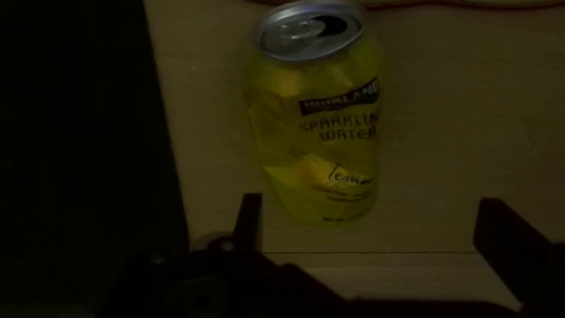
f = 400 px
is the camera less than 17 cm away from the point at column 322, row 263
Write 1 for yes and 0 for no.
0
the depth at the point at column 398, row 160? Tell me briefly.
Around 28.4 cm.
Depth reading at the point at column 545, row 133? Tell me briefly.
Maybe 27.0 cm.
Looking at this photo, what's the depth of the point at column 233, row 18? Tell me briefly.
Somewhere near 20.6 cm.
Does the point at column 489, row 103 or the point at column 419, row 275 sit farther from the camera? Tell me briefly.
The point at column 419, row 275, by depth.
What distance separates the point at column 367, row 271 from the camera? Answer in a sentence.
It's 39.2 cm away.
